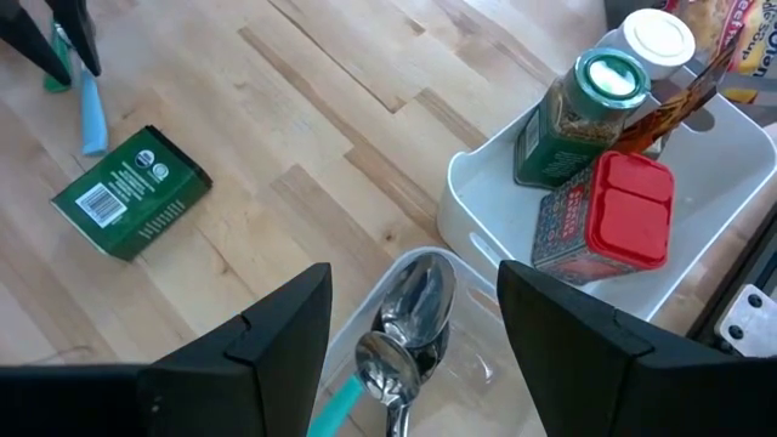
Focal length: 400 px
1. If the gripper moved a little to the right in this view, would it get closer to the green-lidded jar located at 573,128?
yes
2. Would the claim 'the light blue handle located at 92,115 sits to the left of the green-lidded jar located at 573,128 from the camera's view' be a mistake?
no
